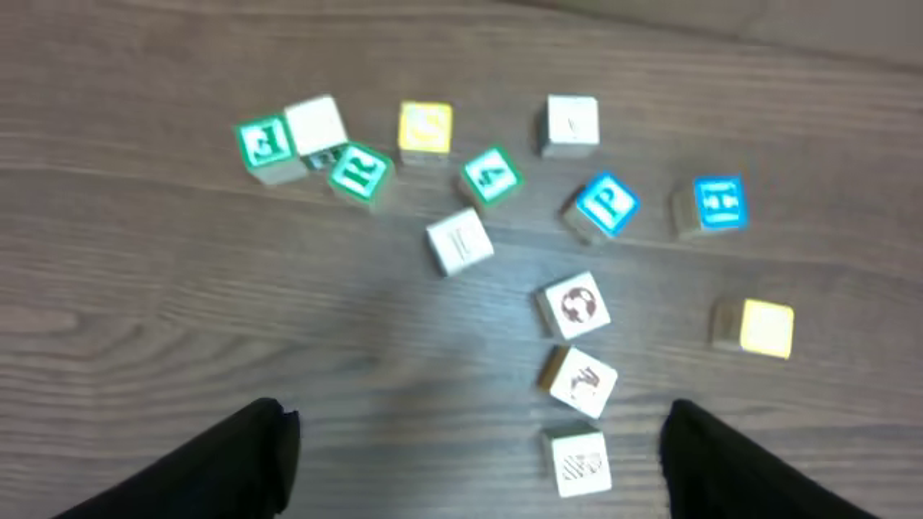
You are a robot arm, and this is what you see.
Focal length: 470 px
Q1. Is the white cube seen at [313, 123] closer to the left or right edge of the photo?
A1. left

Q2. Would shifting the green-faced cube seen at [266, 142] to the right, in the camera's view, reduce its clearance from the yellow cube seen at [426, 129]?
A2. yes

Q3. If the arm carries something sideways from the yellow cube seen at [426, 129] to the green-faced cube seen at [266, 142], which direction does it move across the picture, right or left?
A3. left

